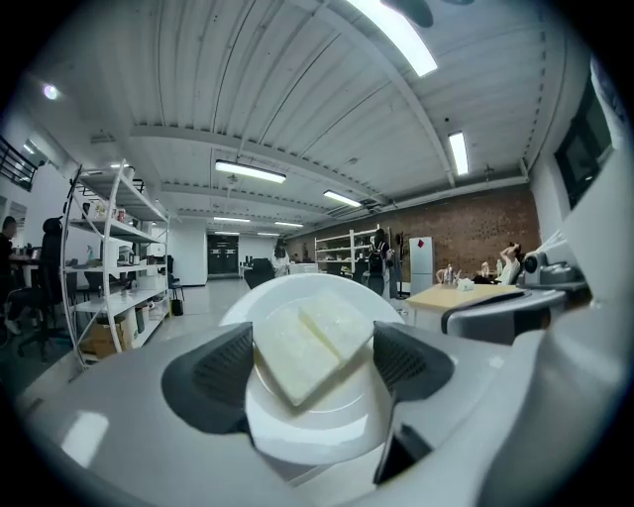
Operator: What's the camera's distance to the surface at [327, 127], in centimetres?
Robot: 128.2
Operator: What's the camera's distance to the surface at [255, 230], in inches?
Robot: 168.0
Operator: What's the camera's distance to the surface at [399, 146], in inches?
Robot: 57.1
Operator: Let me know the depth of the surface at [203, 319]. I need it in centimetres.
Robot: 175.9
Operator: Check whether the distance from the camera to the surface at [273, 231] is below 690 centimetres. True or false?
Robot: true
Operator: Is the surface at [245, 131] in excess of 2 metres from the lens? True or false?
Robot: false
